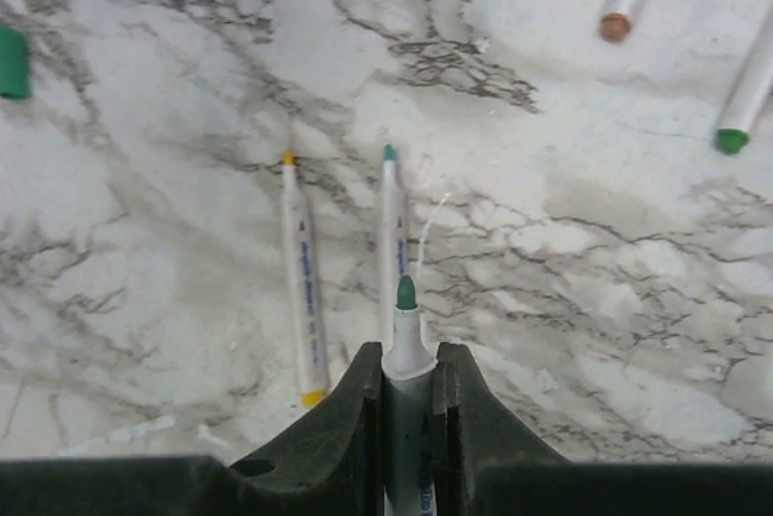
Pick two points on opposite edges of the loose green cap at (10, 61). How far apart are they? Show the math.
Physical span ≈ 3.5 cm
Edges: (8, 24), (13, 100)
Span in the image = √((13 − 8)² + (100 − 24)²) = 76 px
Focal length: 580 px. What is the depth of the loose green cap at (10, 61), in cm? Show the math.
Depth = focal length × physical span / span in the image = 580 × 3.5 / 76 = 26.7 cm
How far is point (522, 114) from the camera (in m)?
0.25
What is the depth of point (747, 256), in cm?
24.1
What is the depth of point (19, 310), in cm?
27.3
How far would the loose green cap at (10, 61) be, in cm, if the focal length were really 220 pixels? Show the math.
Depth = focal length × physical span / span in the image = 220 × 3.5 / 76 = 10.1 cm
